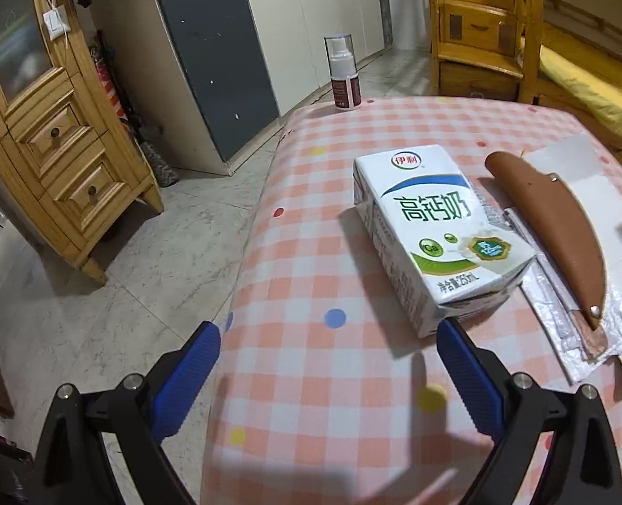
Find the distance between the milk carton at <436, 233> and the camera.
=> 121 mm
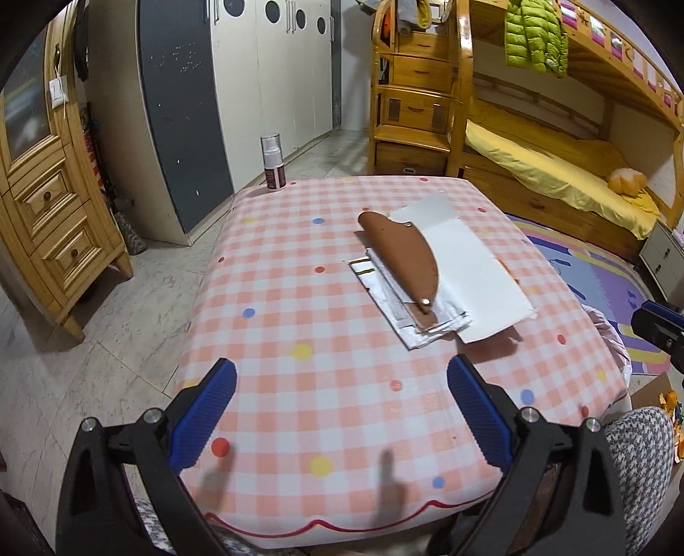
Find the distance between pixel <222, 270> and the camera.
=> 274 mm
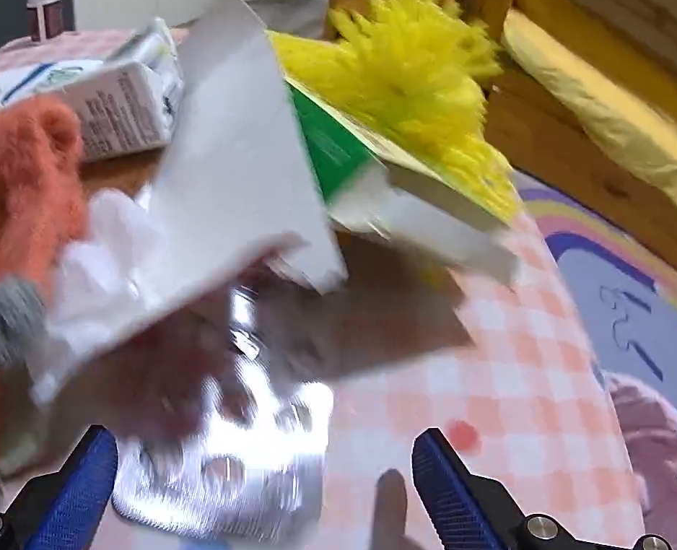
Find the distance between the yellow fringed duster at <411, 73> and the camera.
=> 144 mm
